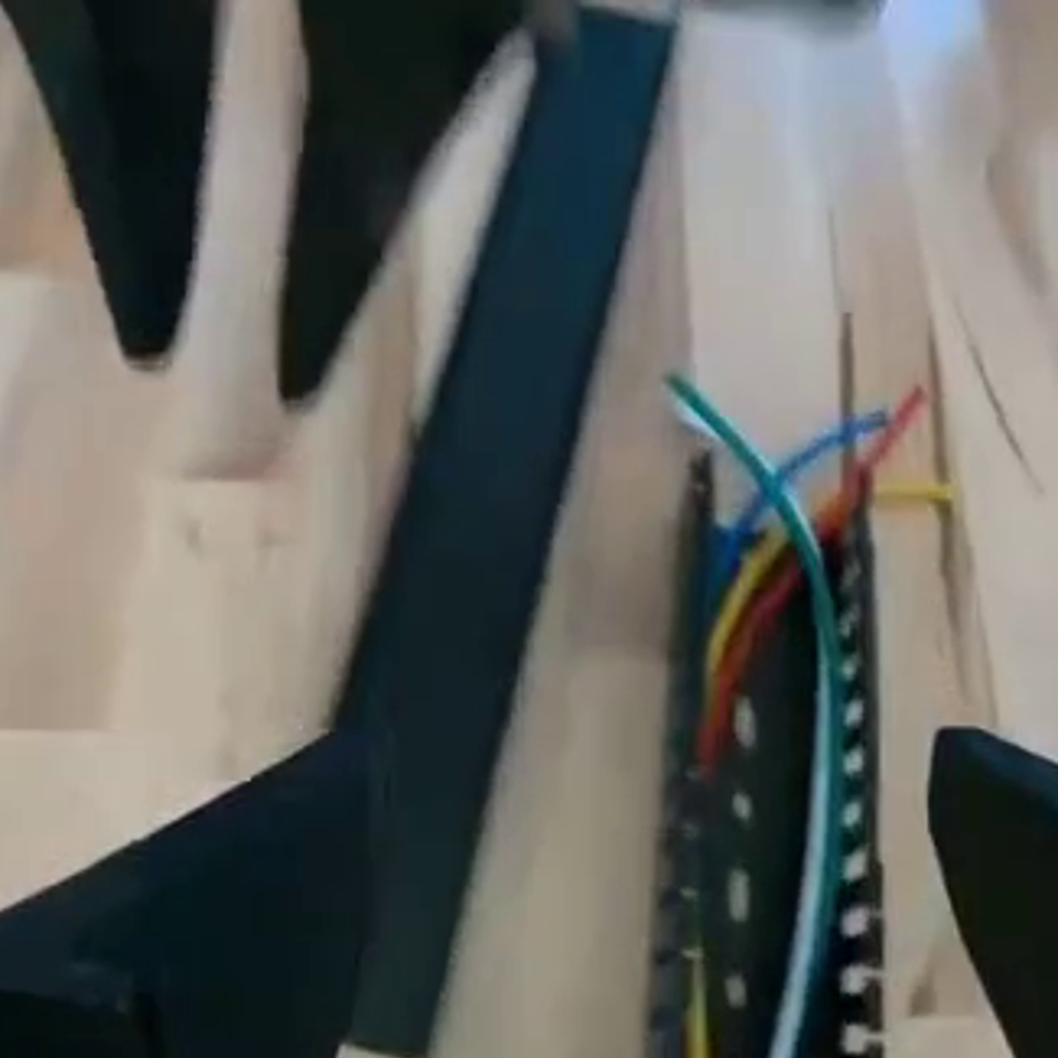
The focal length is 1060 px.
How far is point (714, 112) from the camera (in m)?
0.41
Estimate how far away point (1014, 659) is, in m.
0.32
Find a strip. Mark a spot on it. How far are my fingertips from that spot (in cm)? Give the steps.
Where the fingertips would meet: pixel (669, 780), depth ≈ 11.0 cm
Strip: pixel (467, 558), depth ≈ 32.9 cm
Forward = object depth − fingertip depth = 32.9 − 11.0 = 21.9 cm
Right of the fingertips ≈ -4.3 cm
Down from the fingertips ≈ -3.1 cm
Straight-line distance = √(forward² + right² + down²) = √(21.9² + (-4.3)² + (-3.1)²) = 22.5 cm
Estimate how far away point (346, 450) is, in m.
0.34
